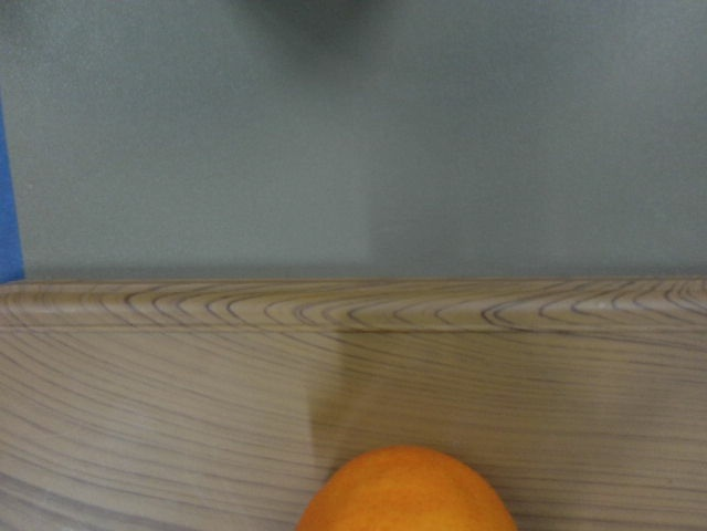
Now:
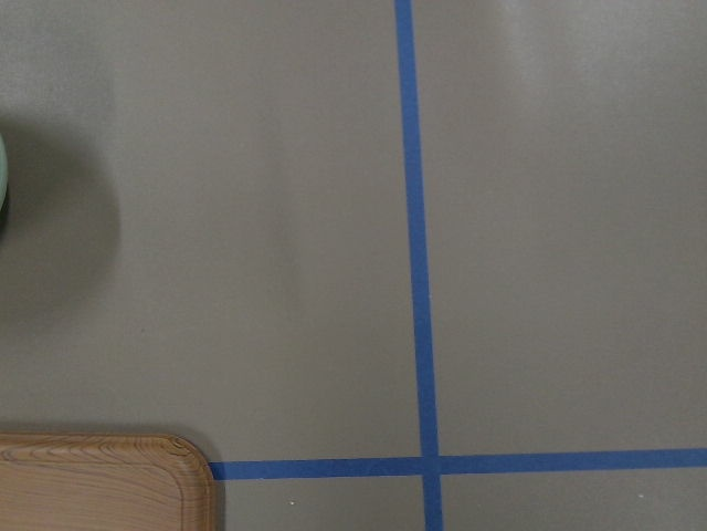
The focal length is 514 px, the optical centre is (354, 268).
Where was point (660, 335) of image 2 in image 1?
out of view
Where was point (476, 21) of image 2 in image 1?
out of view
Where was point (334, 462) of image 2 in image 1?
out of view
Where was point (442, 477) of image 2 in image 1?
out of view
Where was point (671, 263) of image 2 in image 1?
out of view
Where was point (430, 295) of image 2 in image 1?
out of view
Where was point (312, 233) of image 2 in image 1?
out of view
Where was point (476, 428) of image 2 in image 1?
out of view
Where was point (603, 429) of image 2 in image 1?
out of view
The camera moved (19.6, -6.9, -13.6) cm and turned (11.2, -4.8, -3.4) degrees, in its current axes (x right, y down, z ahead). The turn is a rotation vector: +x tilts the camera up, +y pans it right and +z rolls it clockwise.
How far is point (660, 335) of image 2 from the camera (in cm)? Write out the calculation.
In image 1: out of view, so can't triangulate
Depth ≈ 26.5 cm
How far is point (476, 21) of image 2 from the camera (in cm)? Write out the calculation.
In image 1: out of view, so can't triangulate
Depth ≈ 29.4 cm
